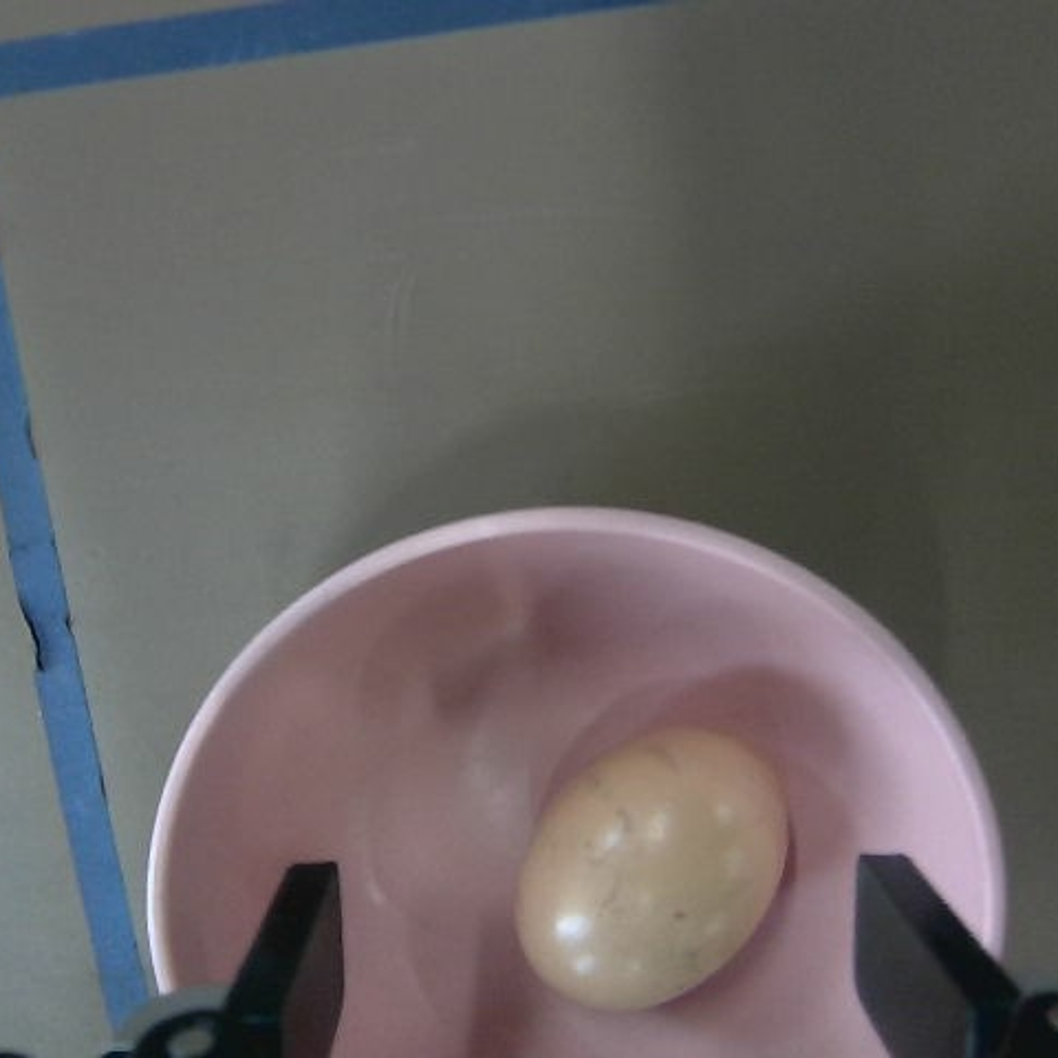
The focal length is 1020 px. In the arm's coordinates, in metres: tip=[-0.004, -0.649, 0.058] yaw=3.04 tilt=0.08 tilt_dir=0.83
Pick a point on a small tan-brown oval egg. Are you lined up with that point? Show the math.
Small tan-brown oval egg: at (651, 876)
Going straight down, the gripper lands at: (588, 833)
Gap right in the image ≈ 0.012 m
Gap up in the image ≈ -0.006 m
Image right, in the arm's axes = (cos(yaw), sin(yaw)) = (cos(3.04), sin(3.04)) = (-0.995, 0.101)
Image up, in the arm's axes = (-sin(yaw), cos(yaw)) = (-0.101, -0.995)
Move = gap right * image right + gap up * image up = 0.012 * (-0.995, 0.101) + (-0.006) * (-0.101, -0.995) = (-0.011, 0.007) m
Target = tip + move = (-0.004, -0.649) + (-0.011, 0.007) = (-0.015, -0.642) m
Length of the move = sqrt((-0.011)^2 + 0.007^2) = 0.013 m
Lined up (within 0.02 m)? 0.013 < 0.02, so yes
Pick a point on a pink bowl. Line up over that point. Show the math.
Pink bowl: at (397, 728)
Going straight down, the gripper lands at: (588, 833)
Gap right in the image ≈ -0.036 m
Gap up in the image ≈ 0.014 m
Image right, in the arm's axes = (cos(yaw), sin(yaw)) = (cos(3.04), sin(3.04)) = (-0.995, 0.101)
Image up, in the arm's axes = (-sin(yaw), cos(yaw)) = (-0.101, -0.995)
Move = gap right * image right + gap up * image up = -0.036 * (-0.995, 0.101) + 0.014 * (-0.101, -0.995) = (0.034, -0.018) m
Target = tip + move = (-0.004, -0.649) + (0.034, -0.018) = (0.030, -0.667) m
Length of the move = sqrt(0.034^2 + (-0.018)^2) = 0.038 m
Lined up to begin with (within 0.02 m)? 0.038 >= 0.02, so no
